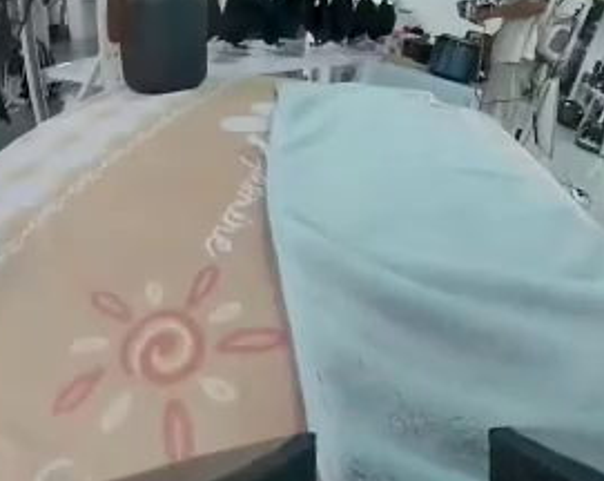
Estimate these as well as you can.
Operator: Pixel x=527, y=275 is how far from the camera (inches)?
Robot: 7.9 in
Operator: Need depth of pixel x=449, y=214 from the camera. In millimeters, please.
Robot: 260 mm
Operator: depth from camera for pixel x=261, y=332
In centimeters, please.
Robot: 16.7 cm
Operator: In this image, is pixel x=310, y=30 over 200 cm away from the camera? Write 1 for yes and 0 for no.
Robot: 0
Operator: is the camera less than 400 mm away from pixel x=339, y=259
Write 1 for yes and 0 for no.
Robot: 1
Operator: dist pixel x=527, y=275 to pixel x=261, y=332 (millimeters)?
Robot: 181 mm
